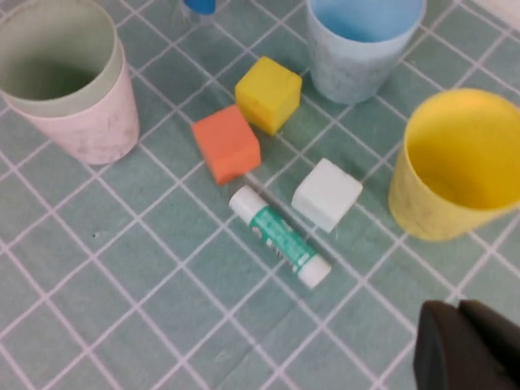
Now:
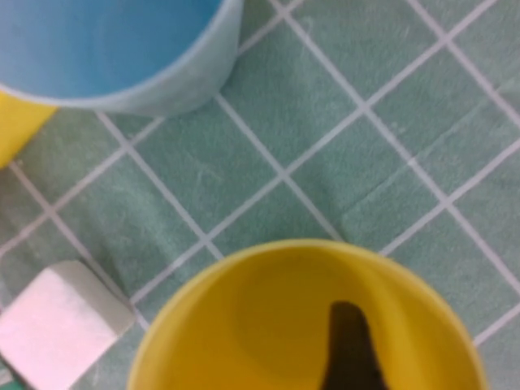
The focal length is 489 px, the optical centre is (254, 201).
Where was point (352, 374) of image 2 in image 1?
on the gripper
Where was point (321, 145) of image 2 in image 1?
hidden
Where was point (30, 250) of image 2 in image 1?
[291, 174]
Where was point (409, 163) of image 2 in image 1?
hidden
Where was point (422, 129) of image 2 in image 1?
hidden
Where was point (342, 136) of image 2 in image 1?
hidden
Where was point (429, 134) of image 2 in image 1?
hidden
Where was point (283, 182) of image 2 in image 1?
hidden
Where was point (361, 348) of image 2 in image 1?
on the gripper
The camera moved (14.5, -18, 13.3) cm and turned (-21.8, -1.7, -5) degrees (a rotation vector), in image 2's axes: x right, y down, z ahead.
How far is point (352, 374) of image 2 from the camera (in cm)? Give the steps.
Match in image 1: it moves with the camera, so can't triangulate
Depth by eye ≈ 8.1 cm
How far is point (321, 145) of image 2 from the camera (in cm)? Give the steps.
Match in image 1: hidden, so can't triangulate
Depth by eye ≈ 21.2 cm
